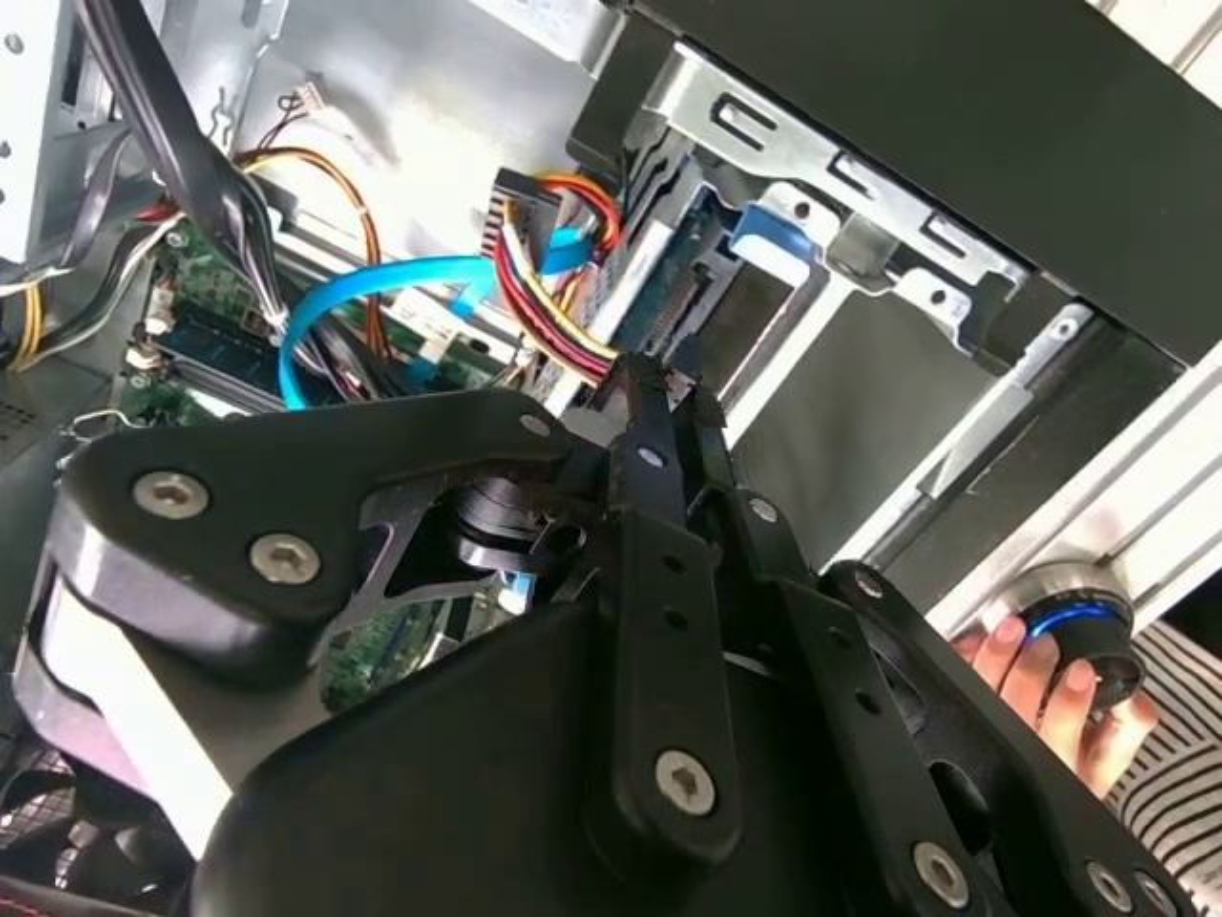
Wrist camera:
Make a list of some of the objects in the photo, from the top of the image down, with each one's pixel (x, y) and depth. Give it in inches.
black cable bundle: [203, 182], 7.7 in
black cable bundle: [100, 188], 8.6 in
blue flat cable: [566, 255], 8.6 in
green circuit board: [199, 274], 12.2 in
black cable bundle: [96, 308], 12.3 in
green circuit board: [146, 400], 13.3 in
green circuit board: [365, 660], 16.8 in

